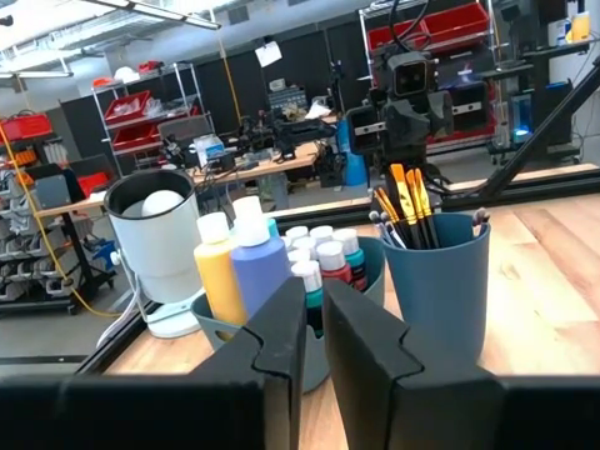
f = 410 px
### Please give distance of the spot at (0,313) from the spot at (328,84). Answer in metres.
3.867 m

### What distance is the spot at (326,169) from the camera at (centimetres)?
232.4 cm

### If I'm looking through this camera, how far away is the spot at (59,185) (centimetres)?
245.4 cm

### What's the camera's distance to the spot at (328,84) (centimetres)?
463.6 cm

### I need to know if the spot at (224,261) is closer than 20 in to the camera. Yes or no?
yes

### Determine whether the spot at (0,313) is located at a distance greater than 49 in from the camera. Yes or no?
yes

